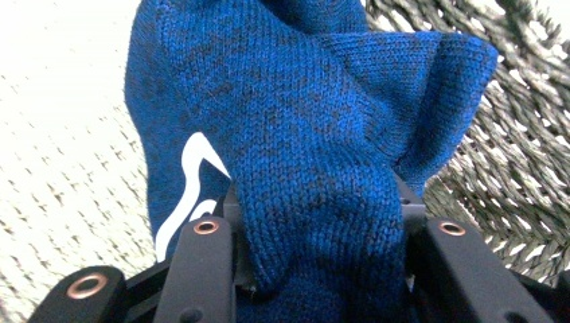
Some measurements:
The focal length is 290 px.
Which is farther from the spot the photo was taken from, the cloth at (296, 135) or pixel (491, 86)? pixel (491, 86)
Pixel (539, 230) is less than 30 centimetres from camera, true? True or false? true
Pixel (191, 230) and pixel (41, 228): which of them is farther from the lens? pixel (41, 228)
